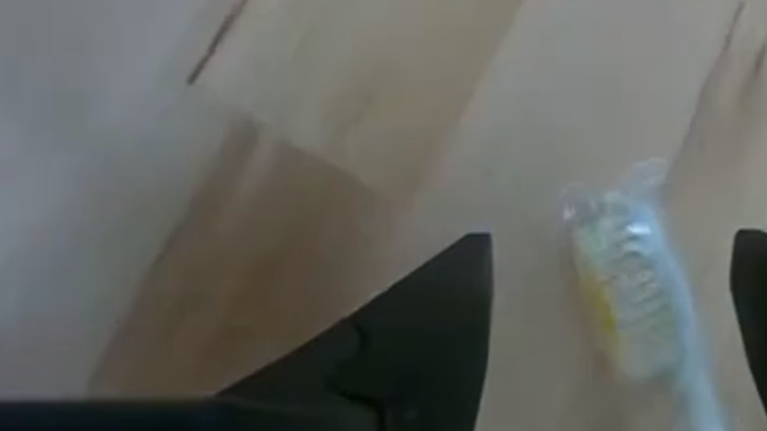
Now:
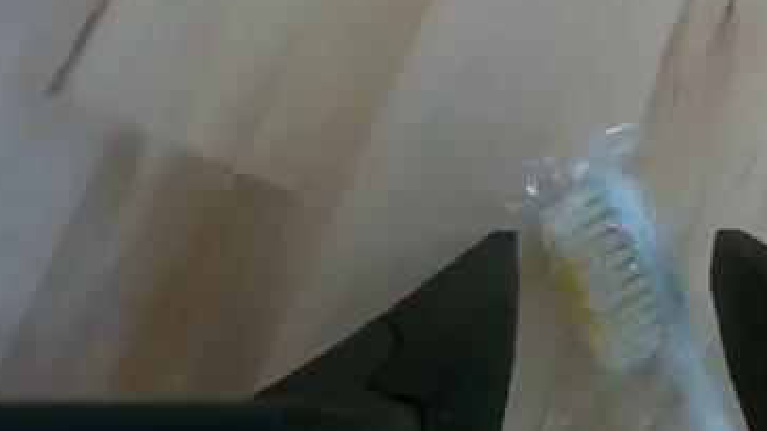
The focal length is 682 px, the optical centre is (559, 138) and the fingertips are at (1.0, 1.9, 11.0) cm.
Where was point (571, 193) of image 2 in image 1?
[602, 216]
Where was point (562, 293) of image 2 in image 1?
[588, 307]
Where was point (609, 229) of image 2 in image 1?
[633, 252]
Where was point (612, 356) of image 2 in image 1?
[631, 365]
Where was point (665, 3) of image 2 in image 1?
[701, 52]
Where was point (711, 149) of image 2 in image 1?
[732, 192]
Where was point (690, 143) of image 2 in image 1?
[715, 185]
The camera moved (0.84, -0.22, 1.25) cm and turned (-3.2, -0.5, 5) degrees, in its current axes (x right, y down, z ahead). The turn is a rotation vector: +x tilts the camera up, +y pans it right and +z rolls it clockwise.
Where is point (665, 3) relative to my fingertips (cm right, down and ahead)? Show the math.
Match in image 1: (701, 52)
Lens distortion: small
With the camera's turn undone = (701, 52) rotated by (3.2, 0.5, -5) degrees = (699, 0)
Disparity in x = 699 - 665 = 34 px
Pixels from centre = 699 - 559 = 140 px
Depth = (focal length · move right - pixels from centre · move ahead) / disparity = (682 · 0.84 - 140 · 1.25) / 34 = (572.88 - 175) / 34 = 397.88 / 34 = 11.7 cm
Right of the camera = (x - centre x) · depth / focal length = (665 - 559) · 11.7 / 682 = 1.8 cm
Down from the camera = (y - centre y) · depth / focal length = (3 - 138) · 11.7 / 682 = -2.3 cm
From the fingertips = (right, down, depth) - fingertips = (1.8, -2.3, 11.7) - (1.0, 1.9, 11.0) = (0.8, -4.2, 0.7) cm
Would the fingertips close on that exact spot? no
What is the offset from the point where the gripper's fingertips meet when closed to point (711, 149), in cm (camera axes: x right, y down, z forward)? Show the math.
Match in image 1: (732, 192)
Lens distortion: small
With the camera's turn undone = (732, 192) rotated by (3.2, 0.5, -5) degrees = (740, 138)
Disparity in x = 740 - 711 = 29 px
Pixels from centre = 740 - 559 = 181 px
Depth = (focal length · move right - pixels from centre · move ahead) / disparity = (682 · 0.84 - 181 · 1.25) / 29 = (572.88 - 226.25) / 29 = 346.63 / 29 = 12.0 cm
Right of the camera = (x - centre x) · depth / focal length = (711 - 559) · 12.0 / 682 = 2.7 cm
Down from the camera = (y - centre y) · depth / focal length = (149 - 138) · 12.0 / 682 = 0.2 cm
From the fingertips = (right, down, depth) - fingertips = (2.7, 0.2, 12.0) - (1.0, 1.9, 11.0) = (1.7, -1.7, 1.0) cm
Would the fingertips close on that exact spot? no
